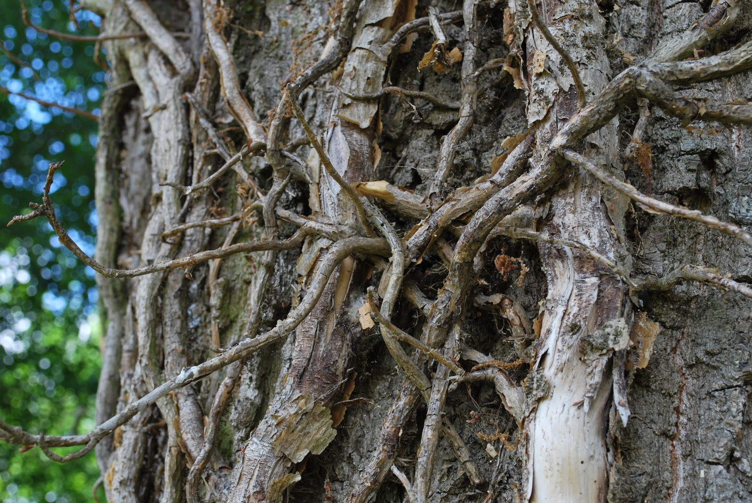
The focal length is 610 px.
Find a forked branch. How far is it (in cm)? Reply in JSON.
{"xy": [328, 164], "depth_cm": 43.5}
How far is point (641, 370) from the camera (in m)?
0.40
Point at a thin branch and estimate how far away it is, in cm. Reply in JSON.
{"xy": [152, 267], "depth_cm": 44.4}
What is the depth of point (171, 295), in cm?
59.0
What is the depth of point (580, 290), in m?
0.39
